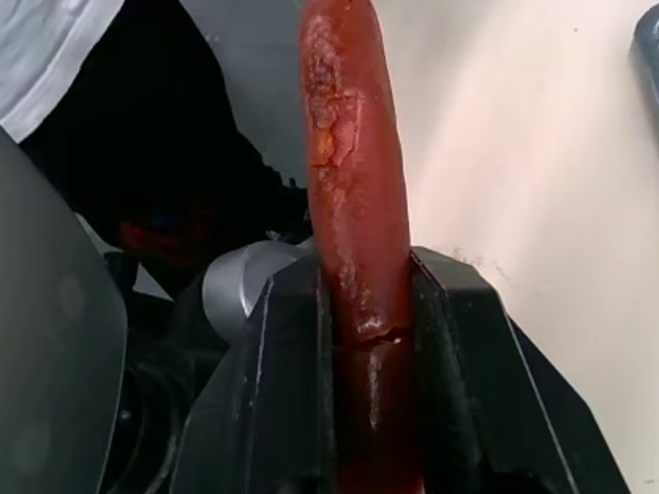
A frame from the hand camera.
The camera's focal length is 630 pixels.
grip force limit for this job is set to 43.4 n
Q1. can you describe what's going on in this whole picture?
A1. a dark gripper is holding something long and reddish upright between its two jaws, with a pale surface on the right. on the left there's a very dark area, a big grey rounded shape along the edge and a bit of white in the top corner.

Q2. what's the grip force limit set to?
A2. 43.4 n

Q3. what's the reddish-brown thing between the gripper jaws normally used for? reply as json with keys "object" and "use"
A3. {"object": "sausage", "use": "eating as food, often in a bun"}

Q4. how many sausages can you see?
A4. there's just one sausage.

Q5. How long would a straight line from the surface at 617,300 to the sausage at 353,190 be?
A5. Around 18.6 centimeters.

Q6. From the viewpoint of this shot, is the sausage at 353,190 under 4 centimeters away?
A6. no

